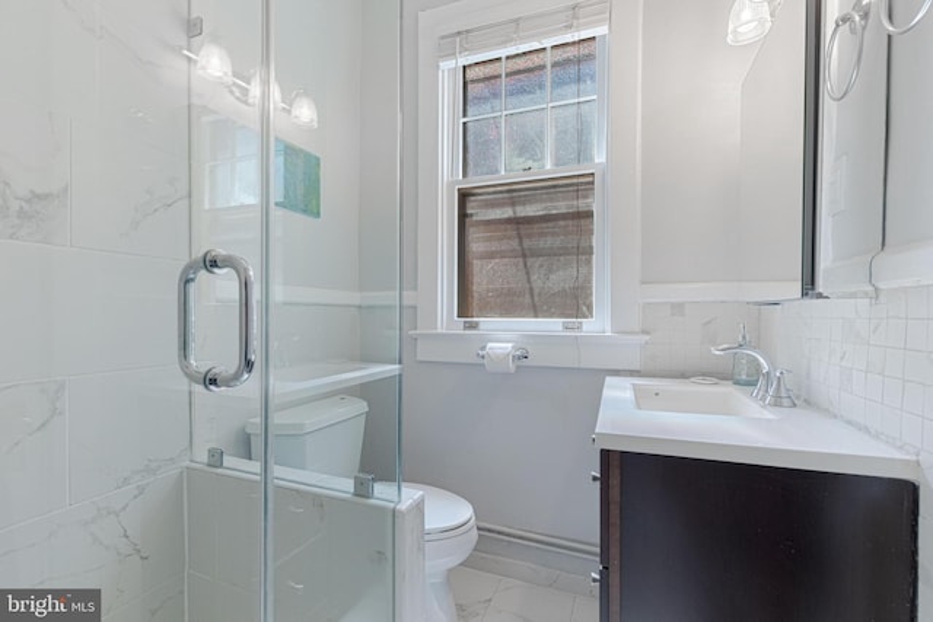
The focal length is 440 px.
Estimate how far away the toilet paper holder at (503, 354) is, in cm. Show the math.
Opposite edges: (477, 354), (529, 354)
Physical size ~ 19.6 cm
Apparent size = 529 - 477 = 52 px
Distance from the camera = focal length * physical size / apparent size = 440 * 19.6 / 52 = 165.8 cm
